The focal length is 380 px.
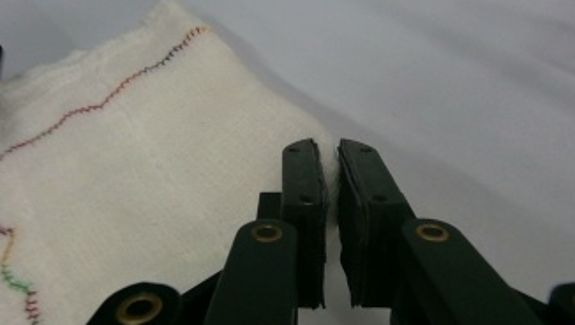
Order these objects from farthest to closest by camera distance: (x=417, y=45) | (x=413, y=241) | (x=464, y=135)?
(x=417, y=45)
(x=464, y=135)
(x=413, y=241)

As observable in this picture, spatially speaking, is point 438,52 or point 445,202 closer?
point 445,202

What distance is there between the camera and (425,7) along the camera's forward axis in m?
0.17

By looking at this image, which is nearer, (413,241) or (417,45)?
(413,241)

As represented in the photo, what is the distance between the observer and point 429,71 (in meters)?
0.15

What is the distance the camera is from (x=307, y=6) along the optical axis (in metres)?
0.18

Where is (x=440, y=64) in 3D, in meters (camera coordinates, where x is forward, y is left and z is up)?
(0.152, -0.062, 0.040)

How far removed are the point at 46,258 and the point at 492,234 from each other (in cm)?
14.4

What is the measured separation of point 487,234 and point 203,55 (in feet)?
0.43

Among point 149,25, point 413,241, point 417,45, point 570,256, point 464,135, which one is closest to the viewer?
point 413,241

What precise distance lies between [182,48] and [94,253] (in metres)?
0.10

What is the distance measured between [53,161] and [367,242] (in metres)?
0.14

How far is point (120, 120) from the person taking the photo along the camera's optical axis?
0.534ft

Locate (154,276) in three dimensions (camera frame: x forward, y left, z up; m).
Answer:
(0.111, 0.038, -0.032)

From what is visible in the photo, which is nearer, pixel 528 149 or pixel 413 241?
pixel 413 241

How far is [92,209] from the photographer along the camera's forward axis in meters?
0.14

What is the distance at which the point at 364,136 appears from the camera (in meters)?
0.14

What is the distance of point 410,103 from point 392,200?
3.25 inches

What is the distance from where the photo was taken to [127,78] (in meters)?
0.17

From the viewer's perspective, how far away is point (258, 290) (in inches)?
2.19

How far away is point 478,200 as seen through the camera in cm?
12.6

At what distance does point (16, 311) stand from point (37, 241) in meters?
0.02

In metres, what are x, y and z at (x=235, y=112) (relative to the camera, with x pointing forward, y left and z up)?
(0.146, 0.020, 0.019)
